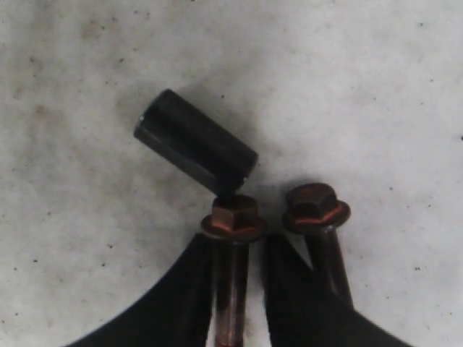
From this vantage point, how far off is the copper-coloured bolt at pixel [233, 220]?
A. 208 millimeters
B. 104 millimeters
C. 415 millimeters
B. 104 millimeters
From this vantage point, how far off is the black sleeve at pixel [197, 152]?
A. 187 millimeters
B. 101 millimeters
B. 101 millimeters
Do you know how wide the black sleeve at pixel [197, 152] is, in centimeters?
1.7 centimeters.
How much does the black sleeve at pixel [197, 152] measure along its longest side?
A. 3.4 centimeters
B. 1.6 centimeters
A. 3.4 centimeters
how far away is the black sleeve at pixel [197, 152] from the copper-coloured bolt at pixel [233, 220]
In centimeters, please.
2.3 centimeters.
